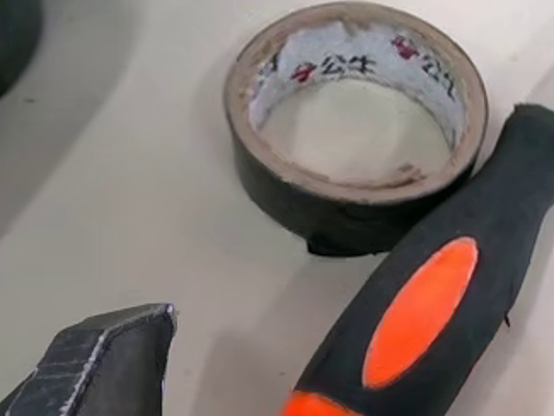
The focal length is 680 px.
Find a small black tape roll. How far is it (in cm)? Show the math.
Location: (333, 41)
Edges: (255, 203), (443, 34)
Span in the image = √((443 − 255)² + (203 − 34)²) = 253 px
Physical span ≈ 5.5 cm
Distance from the camera = focal length × physical span ÷ span in the image = 680 × 5.5 ÷ 253 = 14.8 cm
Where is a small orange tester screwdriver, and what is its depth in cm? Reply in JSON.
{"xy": [370, 399], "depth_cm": 10.7}
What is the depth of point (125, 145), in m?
0.143
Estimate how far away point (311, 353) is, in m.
0.125
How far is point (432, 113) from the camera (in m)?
0.148
